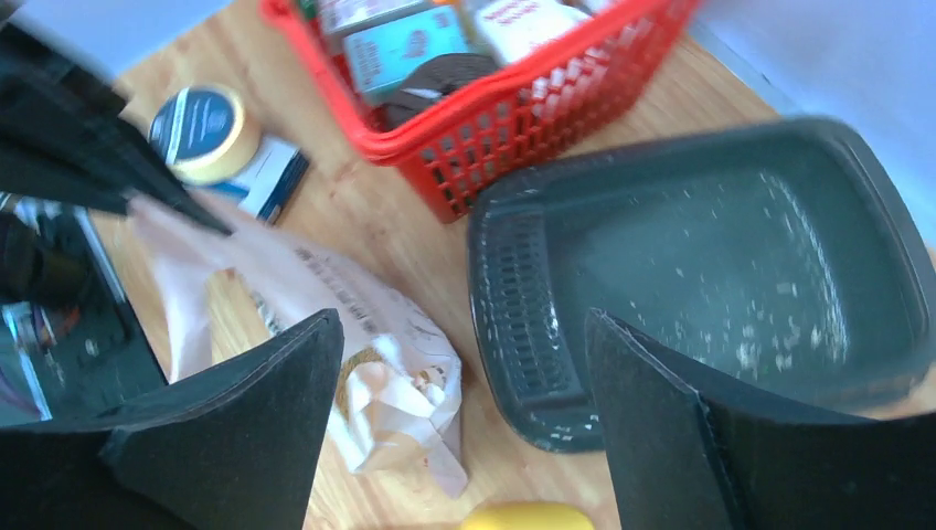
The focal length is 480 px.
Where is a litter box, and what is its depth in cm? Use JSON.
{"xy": [732, 236], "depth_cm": 47.9}
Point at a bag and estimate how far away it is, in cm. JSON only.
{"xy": [394, 427], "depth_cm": 28.2}
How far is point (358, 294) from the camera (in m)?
0.308
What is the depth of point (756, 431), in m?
0.061
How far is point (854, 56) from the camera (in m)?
0.447
